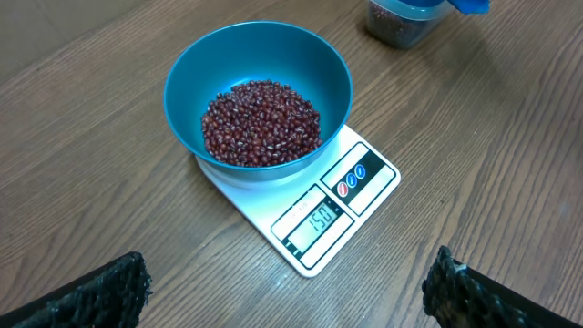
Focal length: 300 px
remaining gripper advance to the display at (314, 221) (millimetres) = 169
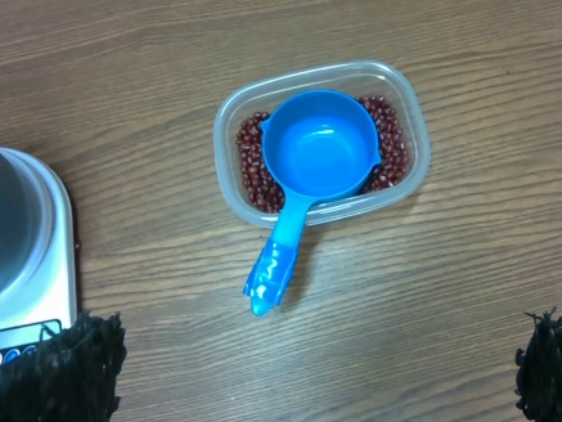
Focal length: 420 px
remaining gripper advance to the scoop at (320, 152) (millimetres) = 269
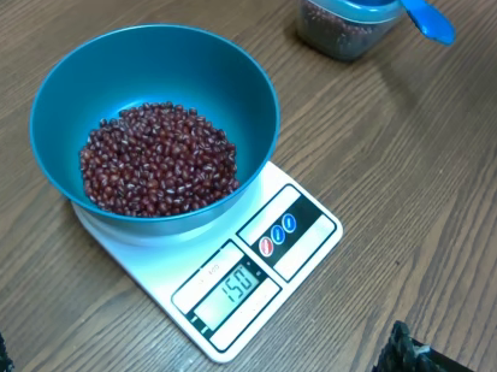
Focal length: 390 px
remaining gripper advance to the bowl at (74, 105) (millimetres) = 238
